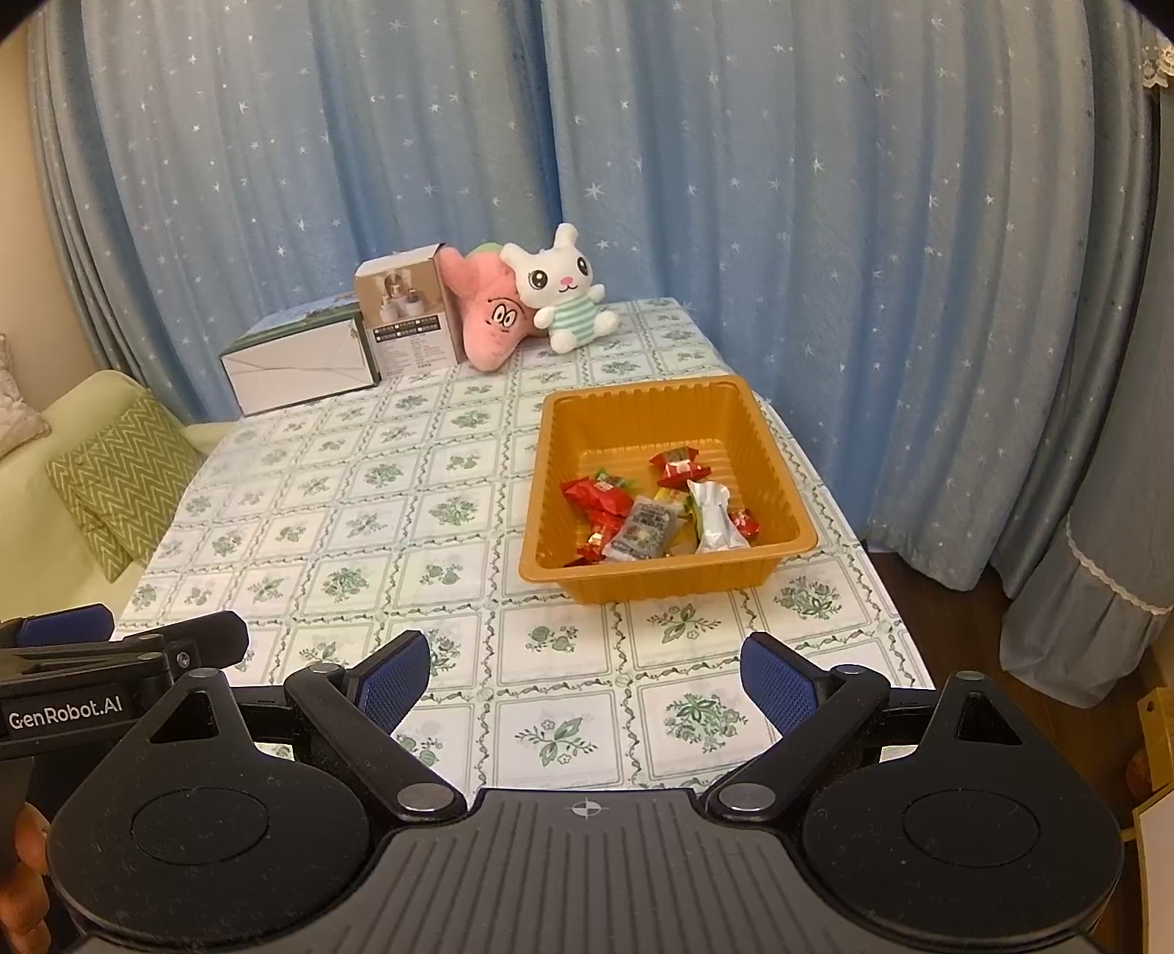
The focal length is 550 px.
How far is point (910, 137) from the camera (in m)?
0.678
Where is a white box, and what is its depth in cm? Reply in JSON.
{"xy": [307, 352], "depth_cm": 76.8}
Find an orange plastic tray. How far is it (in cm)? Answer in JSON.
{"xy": [593, 428], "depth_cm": 58.1}
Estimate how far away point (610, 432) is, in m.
0.583
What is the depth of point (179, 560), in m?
0.545
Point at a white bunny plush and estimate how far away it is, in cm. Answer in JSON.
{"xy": [556, 286], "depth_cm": 74.1}
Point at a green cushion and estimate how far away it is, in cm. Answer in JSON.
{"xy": [124, 481], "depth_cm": 104.0}
